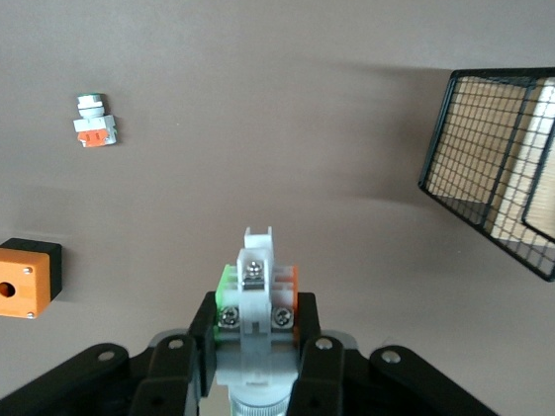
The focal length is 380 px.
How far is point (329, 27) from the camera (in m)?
0.459
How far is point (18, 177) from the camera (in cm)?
49.9
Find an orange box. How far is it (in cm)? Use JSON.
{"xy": [15, 279], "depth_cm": 46.9}
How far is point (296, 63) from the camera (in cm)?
47.0
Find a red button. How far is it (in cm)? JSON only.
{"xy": [252, 309], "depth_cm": 13.2}
